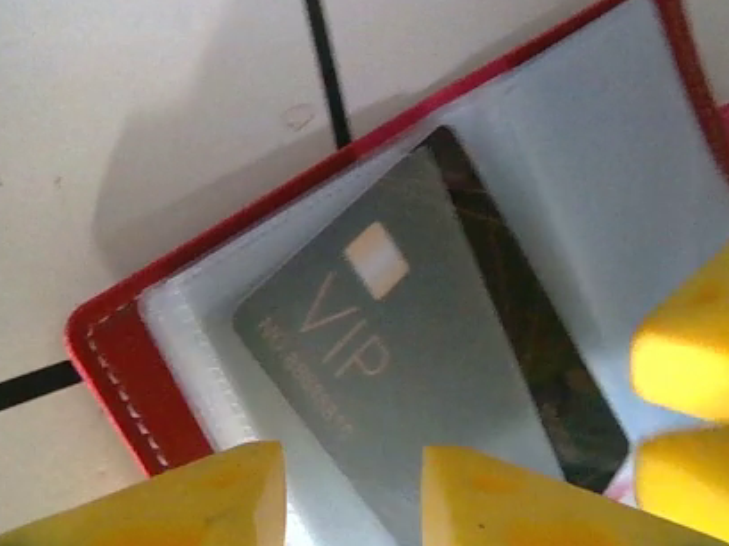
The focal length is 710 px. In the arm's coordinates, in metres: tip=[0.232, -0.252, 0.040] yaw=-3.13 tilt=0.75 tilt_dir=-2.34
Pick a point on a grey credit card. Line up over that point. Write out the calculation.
Grey credit card: at (373, 329)
Spot straight below the gripper: (282, 445)
Gap right in the picture ≈ 0.016 m
Gap up in the picture ≈ 0.018 m
Picture right, in the arm's axes = (cos(yaw), sin(yaw)) = (cos(-3.13), sin(-3.13)) = (-1.000, -0.012)
Picture up, in the arm's axes = (-sin(yaw), cos(yaw)) = (0.012, -1.000)
Move = gap right * picture right + gap up * picture up = 0.016 * (-1.000, -0.012) + 0.018 * (0.012, -1.000) = (-0.016, -0.018) m
New position = tip + move = (0.232, -0.252) + (-0.016, -0.018) = (0.216, -0.270) m
Distance to move = sqrt((-0.016)^2 + (-0.018)^2) = 0.024 m
Already lined up (within 0.02 m)? 0.024 >= 0.02, so no
